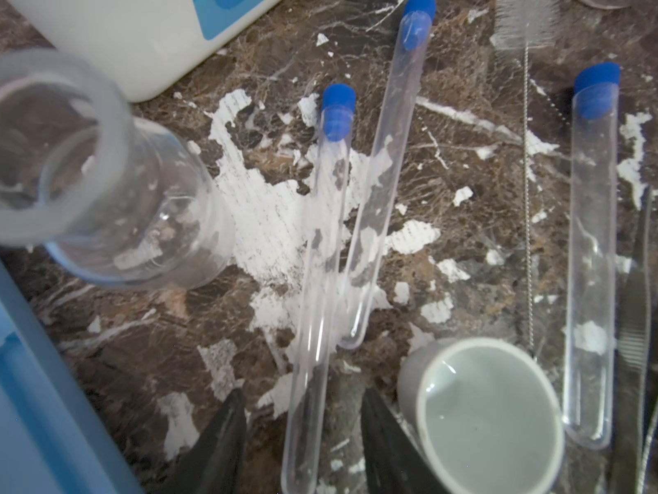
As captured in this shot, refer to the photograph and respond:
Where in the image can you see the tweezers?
(638, 342)

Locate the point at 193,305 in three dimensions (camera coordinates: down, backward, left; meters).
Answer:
(0.024, -0.116, 0.060)

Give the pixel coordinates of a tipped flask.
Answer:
(89, 180)

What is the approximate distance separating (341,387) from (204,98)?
142mm

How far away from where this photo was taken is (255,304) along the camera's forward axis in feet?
0.392

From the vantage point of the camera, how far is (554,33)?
0.164 metres

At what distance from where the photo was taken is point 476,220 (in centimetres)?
14.0

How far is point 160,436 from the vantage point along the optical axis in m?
0.106

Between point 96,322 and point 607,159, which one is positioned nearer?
point 96,322

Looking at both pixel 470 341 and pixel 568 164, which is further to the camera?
pixel 568 164

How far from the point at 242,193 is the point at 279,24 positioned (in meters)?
0.089

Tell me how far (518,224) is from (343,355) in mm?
102

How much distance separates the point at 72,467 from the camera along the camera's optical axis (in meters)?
0.094

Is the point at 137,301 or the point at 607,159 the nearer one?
the point at 137,301

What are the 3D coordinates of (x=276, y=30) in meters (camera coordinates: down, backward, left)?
(-0.106, -0.143, 0.028)

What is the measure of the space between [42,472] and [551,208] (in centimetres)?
24.1

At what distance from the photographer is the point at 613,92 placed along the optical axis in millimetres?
143

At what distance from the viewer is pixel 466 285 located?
134 millimetres

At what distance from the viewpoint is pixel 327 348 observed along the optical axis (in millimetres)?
120
